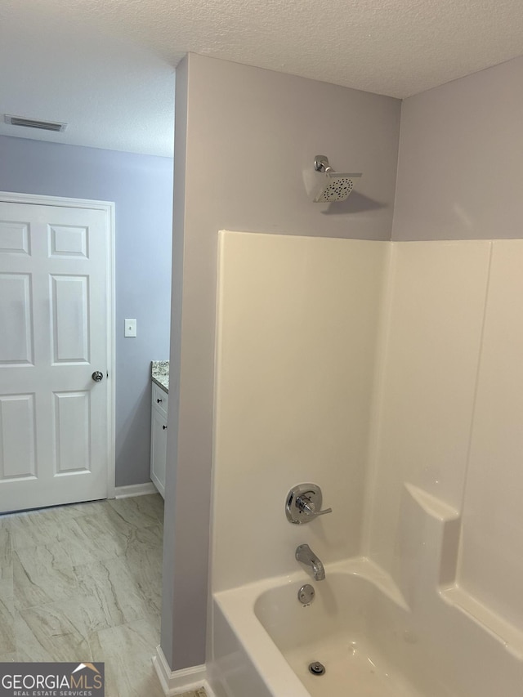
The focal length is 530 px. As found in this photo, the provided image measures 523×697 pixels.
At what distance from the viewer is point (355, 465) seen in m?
2.31

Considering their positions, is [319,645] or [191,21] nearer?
[191,21]

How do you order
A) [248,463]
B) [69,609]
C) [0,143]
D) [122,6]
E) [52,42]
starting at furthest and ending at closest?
[0,143] → [69,609] → [248,463] → [52,42] → [122,6]

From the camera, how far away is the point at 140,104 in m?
2.34

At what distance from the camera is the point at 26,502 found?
3441mm

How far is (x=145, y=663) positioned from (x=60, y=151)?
277 cm

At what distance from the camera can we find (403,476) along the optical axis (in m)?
2.20

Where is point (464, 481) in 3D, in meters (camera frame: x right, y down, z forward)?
(0.73, 0.48, 1.91)

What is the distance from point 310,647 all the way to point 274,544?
459 mm

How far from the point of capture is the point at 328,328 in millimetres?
2139

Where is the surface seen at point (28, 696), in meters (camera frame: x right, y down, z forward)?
(-0.87, 1.30, 1.99)

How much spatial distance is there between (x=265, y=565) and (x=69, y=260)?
2.20 meters

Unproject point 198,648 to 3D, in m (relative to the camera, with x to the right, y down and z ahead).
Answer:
(-0.25, 1.20, 2.13)

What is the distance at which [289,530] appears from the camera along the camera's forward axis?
219cm

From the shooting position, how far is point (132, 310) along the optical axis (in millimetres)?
3568

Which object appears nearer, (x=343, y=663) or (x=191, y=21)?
(x=191, y=21)

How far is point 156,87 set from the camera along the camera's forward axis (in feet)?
6.93

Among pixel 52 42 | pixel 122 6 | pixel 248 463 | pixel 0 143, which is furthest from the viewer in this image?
pixel 0 143

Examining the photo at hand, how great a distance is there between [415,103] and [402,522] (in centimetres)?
169

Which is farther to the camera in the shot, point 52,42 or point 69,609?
point 69,609

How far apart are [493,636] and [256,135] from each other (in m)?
1.86

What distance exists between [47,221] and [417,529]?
268 centimetres

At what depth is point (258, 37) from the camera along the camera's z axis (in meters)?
1.61
